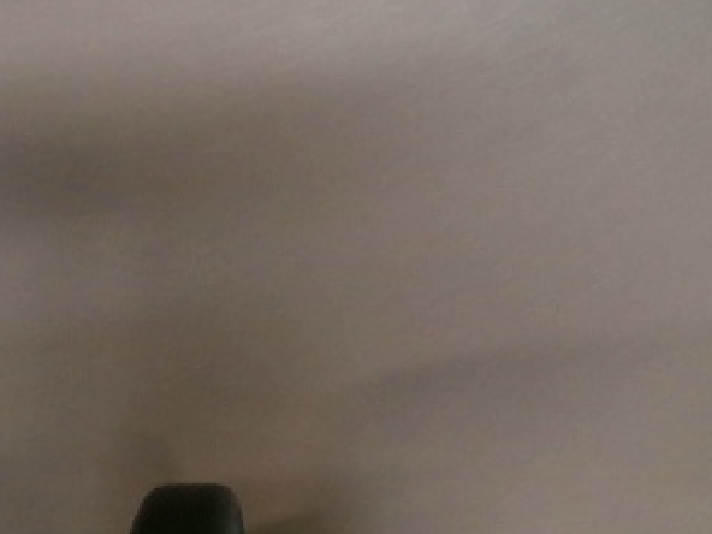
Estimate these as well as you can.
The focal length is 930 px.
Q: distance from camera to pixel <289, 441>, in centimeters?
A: 21.1
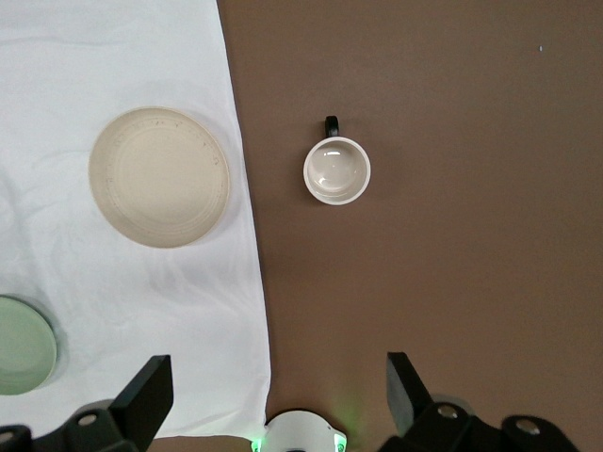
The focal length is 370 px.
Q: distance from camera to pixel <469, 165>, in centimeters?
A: 59.3
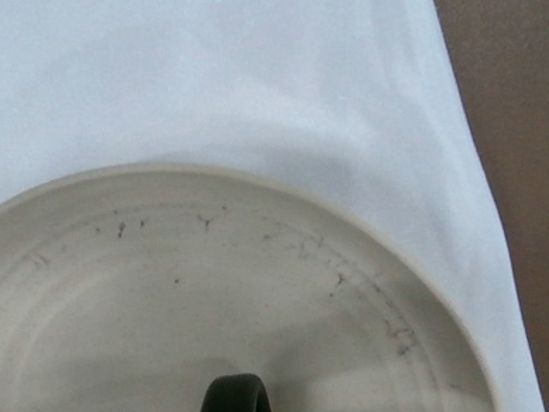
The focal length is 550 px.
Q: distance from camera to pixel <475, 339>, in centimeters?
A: 18.6
